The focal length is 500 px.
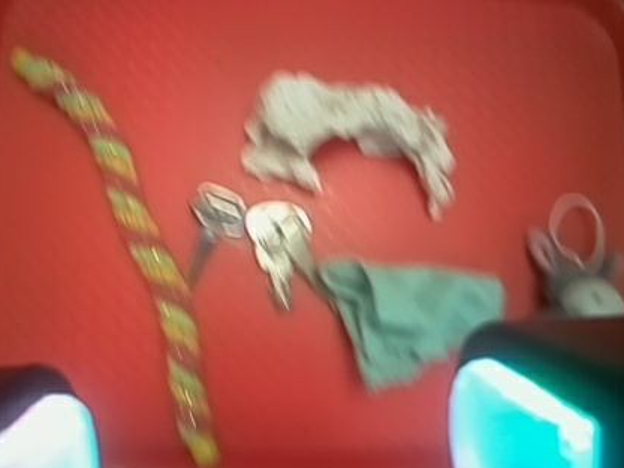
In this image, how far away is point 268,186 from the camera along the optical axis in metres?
0.261

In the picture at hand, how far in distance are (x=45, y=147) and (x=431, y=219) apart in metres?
0.210

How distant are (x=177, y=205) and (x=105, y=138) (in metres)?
0.050

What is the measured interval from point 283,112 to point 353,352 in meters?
0.128

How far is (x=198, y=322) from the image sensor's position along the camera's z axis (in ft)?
0.821

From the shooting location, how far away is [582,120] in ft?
0.970

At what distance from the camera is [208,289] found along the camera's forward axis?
0.828 ft

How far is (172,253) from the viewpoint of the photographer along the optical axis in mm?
251

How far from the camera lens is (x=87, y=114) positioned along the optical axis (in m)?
0.245

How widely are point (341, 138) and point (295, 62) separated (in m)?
0.050

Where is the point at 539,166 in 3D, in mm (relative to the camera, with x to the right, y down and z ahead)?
(131, -39, 288)

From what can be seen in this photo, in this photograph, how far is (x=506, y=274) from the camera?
0.277 meters

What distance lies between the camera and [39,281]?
0.792 feet

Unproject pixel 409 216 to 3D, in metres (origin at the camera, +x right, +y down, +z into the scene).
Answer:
(0.053, -0.010, 0.272)
